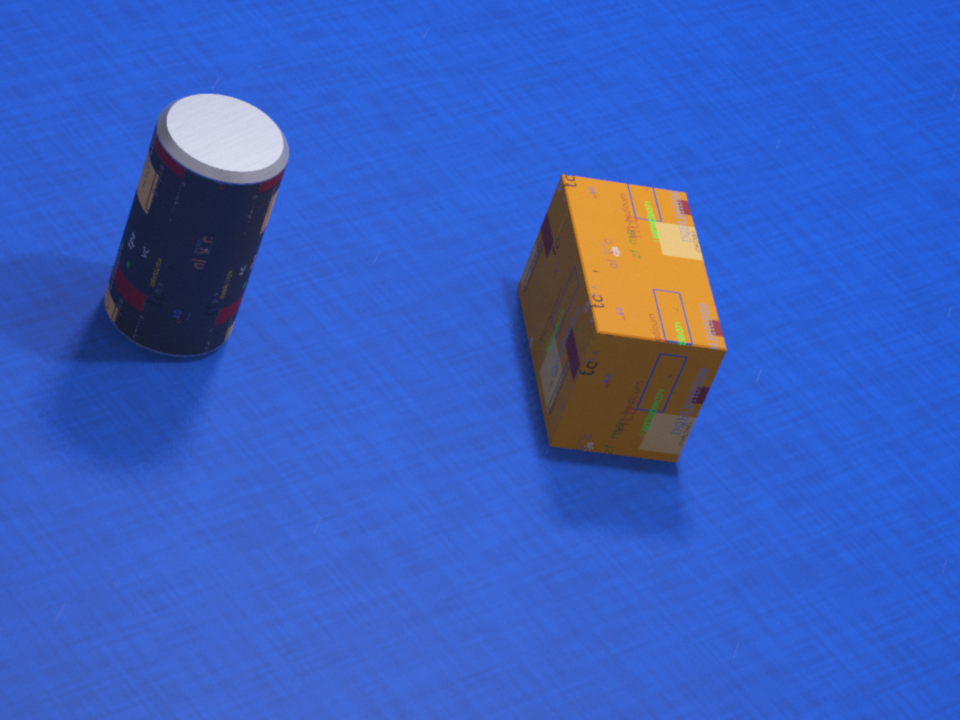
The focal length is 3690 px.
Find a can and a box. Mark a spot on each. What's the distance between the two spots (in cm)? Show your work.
Can: at (195, 224), depth ≈ 177.6 cm
Box: at (620, 319), depth ≈ 183.1 cm
Difference across the image ≈ 21.2 cm
Depth difference = 183.1 - 177.6 = 5.5 cm
Total distance = sqrt(difference across the image^2 + depth difference^2) = sqrt(21.2^2 + 5.5^2) = 21.9 cm
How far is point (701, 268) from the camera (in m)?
1.882
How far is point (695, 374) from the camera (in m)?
1.847
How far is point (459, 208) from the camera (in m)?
1.994
